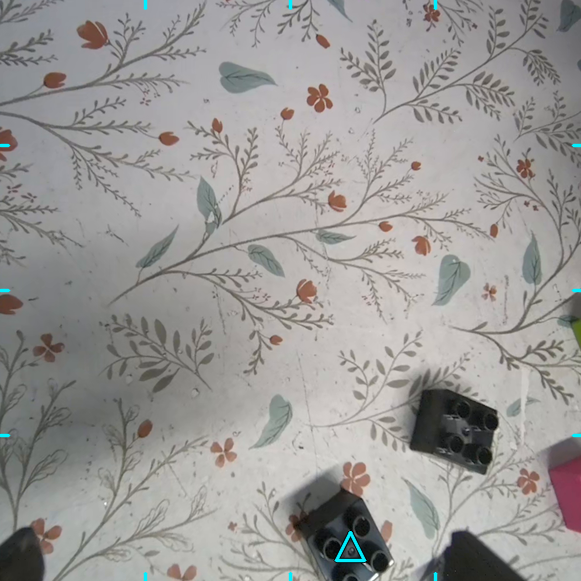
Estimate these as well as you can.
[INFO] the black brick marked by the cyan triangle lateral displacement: Right 4 centimetres.
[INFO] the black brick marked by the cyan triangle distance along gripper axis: 5 centimetres.
